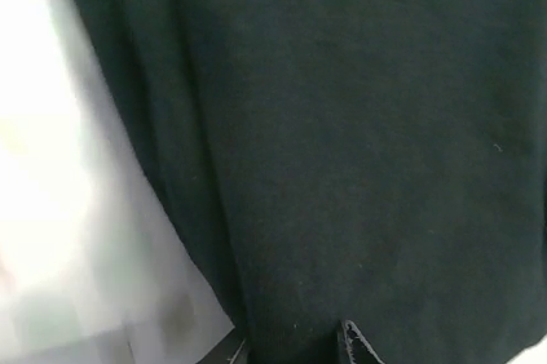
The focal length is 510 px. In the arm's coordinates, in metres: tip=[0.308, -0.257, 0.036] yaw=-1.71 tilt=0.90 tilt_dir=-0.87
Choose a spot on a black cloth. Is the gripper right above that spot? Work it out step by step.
Black cloth: pixel (396, 128)
Going straight down, the gripper lands at: (298, 329)
Offset right in the image ≈ 0.042 m
Offset up in the image ≈ 0.057 m
Image right, in the arm's axes = (cos(yaw), sin(yaw)) = (cos(-1.71), sin(-1.71)) = (-0.139, -0.990)
Image up, in the arm's axes = (-sin(yaw), cos(yaw)) = (0.990, -0.139)
Move = offset right * image right + offset up * image up = 0.042 * (-0.139, -0.990) + 0.057 * (0.990, -0.139) = (0.051, -0.050) m
Target = tip + move = (0.308, -0.257) + (0.051, -0.050) = (0.359, -0.307) m
Distance to move = sqrt(0.051^2 + (-0.050)^2) = 0.071 m
Lined up (within 0.02 m)? 0.071 >= 0.02, so no
